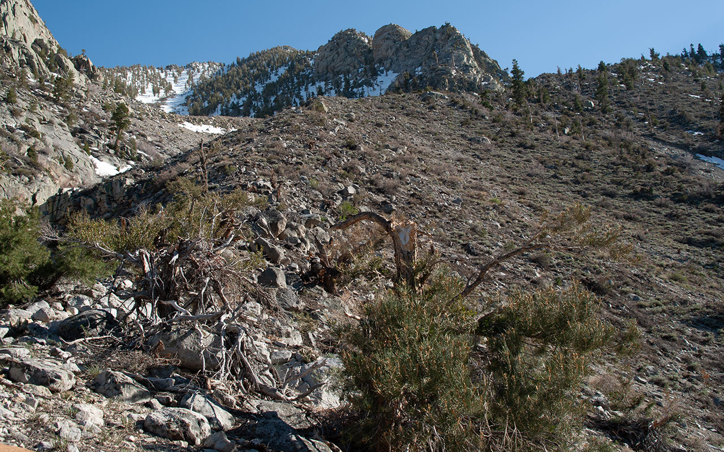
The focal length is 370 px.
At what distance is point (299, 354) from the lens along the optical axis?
516cm

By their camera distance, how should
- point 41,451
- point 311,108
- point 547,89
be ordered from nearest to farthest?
point 41,451, point 311,108, point 547,89

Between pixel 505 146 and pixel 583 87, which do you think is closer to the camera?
pixel 505 146

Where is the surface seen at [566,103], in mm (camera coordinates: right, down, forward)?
(22717, -13668, 40719)

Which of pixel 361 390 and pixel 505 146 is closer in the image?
pixel 361 390

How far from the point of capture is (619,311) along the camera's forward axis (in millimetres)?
9844

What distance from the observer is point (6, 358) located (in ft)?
10.4

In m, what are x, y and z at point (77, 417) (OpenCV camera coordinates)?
(-2.18, 1.48, 2.82)

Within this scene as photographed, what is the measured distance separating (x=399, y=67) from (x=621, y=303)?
6043 cm

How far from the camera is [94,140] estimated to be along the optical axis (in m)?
25.3

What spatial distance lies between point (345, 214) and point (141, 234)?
6749 millimetres

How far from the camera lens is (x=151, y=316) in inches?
177

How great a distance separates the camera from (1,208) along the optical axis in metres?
5.48

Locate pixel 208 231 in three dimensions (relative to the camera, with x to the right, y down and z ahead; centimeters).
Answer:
(-252, 9, 601)

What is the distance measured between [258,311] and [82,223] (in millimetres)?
2883

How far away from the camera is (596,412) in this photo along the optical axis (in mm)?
6324

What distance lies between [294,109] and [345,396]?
22.0m

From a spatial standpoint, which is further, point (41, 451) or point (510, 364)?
point (510, 364)

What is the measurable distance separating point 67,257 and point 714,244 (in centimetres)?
2114

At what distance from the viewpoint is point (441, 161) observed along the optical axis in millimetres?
20328

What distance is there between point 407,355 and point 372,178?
11699mm

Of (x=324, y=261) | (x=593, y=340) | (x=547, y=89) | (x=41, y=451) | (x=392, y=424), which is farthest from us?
(x=547, y=89)

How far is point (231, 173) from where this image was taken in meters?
12.4
